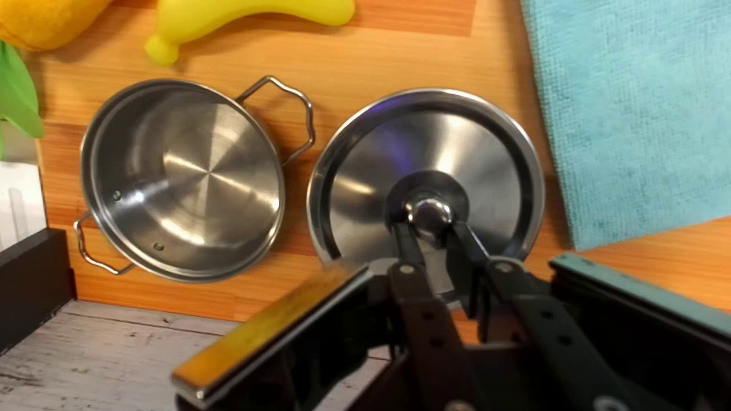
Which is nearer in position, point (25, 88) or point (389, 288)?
point (389, 288)

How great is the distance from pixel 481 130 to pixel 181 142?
0.15 metres

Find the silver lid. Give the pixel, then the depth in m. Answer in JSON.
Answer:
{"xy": [425, 136], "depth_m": 0.170}

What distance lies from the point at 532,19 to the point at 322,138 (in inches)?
4.28

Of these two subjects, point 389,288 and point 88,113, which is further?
point 88,113

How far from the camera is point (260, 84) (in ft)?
0.60

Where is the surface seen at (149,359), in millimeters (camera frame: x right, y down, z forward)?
(-107, 76, 207)

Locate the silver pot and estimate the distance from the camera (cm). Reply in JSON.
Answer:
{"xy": [188, 177], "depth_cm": 22.3}

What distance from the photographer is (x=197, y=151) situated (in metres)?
0.22

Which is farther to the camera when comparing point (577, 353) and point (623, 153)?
point (623, 153)

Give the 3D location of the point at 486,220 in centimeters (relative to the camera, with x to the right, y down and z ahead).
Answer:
(5.2, 0.6, 18.0)

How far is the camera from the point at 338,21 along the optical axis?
0.19 m

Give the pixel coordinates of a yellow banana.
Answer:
(211, 12)

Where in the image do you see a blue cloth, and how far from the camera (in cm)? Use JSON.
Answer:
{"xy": [646, 114], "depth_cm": 18.4}

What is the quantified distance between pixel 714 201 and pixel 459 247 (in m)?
0.13

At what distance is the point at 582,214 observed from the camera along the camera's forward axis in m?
0.20

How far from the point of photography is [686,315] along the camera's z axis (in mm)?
96

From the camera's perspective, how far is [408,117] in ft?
0.55

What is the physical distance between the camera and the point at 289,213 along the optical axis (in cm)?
23.2

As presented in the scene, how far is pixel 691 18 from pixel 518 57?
65 millimetres

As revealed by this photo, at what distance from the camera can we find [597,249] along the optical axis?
219mm
